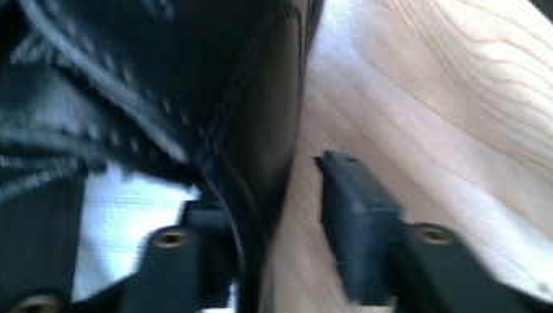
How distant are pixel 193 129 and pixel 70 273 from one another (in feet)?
0.436

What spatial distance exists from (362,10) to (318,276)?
11.0 centimetres

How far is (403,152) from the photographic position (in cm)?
14.3

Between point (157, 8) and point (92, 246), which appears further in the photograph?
point (92, 246)

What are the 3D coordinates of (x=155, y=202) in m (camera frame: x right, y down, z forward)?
(-0.051, 0.020, 0.148)

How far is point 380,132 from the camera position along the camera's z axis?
0.144 meters

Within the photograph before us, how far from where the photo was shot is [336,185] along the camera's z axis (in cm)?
8.7

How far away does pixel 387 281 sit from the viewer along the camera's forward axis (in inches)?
3.00

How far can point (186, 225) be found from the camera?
7.4 cm

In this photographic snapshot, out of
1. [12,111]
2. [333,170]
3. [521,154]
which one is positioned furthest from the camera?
[521,154]

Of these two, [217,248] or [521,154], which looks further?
[521,154]

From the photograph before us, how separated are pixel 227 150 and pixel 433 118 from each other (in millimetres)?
103

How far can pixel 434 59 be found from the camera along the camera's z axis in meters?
0.145

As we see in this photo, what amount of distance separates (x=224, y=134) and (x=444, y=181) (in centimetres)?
10.4

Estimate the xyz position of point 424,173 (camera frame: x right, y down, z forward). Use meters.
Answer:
(0.057, 0.007, 0.142)

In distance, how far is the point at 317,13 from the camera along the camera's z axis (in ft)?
0.494

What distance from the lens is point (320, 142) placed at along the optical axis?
14.6 cm

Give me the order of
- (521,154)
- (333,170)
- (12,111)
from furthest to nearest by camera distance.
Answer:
(521,154) > (333,170) > (12,111)

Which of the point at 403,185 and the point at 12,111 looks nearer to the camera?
the point at 12,111

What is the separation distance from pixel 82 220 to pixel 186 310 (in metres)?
0.126

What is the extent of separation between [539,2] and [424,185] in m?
0.081

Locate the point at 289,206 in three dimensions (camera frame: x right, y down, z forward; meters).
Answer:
(0.005, 0.020, 0.145)

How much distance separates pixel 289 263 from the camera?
0.143 meters
